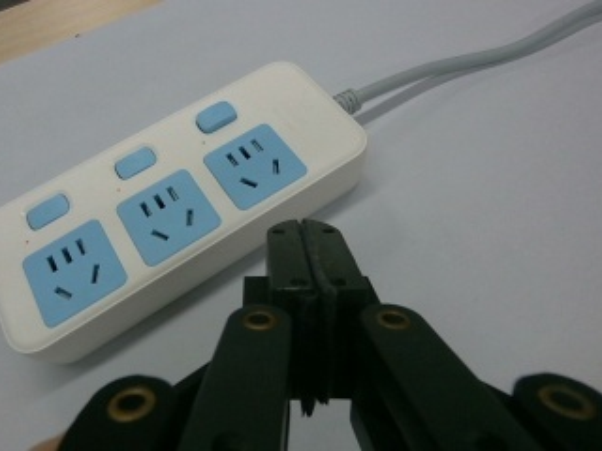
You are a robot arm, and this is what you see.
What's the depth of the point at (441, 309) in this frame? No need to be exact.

18 centimeters

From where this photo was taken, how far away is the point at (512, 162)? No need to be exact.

21 centimeters

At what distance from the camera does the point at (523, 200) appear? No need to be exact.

20 centimeters

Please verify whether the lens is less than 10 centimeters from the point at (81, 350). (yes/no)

No

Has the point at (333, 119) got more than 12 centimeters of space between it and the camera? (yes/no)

Yes

